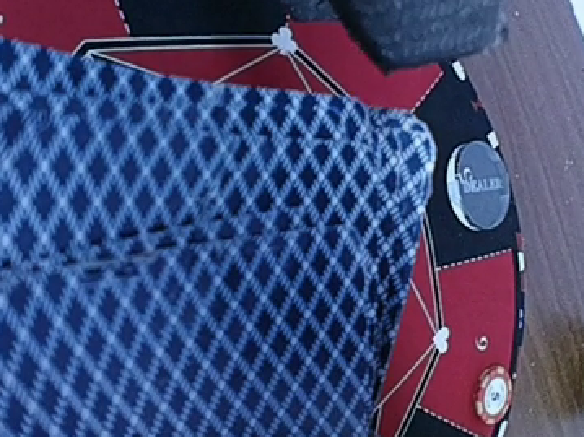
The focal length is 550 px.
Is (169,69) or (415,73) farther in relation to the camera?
(415,73)

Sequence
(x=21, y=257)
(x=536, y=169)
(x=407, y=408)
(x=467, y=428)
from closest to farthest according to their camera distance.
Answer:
(x=21, y=257) < (x=407, y=408) < (x=467, y=428) < (x=536, y=169)

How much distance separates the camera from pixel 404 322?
0.33 metres

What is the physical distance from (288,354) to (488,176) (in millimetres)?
339

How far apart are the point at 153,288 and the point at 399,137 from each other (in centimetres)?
4.4

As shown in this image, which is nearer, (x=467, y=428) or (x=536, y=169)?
(x=467, y=428)

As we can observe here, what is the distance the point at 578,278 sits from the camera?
45.5 centimetres

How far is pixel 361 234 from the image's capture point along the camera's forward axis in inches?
3.00

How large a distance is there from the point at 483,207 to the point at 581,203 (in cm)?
17.3

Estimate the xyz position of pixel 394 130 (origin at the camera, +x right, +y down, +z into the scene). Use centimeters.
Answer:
(1.5, -1.3, 8.1)

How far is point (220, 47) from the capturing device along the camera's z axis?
0.900ft

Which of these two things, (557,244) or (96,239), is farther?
(557,244)

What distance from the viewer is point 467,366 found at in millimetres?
355

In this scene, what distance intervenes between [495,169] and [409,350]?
0.15 meters

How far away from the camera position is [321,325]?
2.80 inches

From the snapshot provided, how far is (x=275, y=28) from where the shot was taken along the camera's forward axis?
0.29m

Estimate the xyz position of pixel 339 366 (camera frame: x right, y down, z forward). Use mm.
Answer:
(7, 20, 73)

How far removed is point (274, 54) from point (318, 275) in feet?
0.79

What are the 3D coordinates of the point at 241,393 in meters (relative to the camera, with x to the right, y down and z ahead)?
(-0.006, 0.021, 0.064)

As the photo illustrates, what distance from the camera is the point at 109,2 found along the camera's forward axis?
24.2 cm

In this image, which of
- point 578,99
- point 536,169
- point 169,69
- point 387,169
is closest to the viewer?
point 387,169

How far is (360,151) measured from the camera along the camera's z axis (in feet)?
0.25
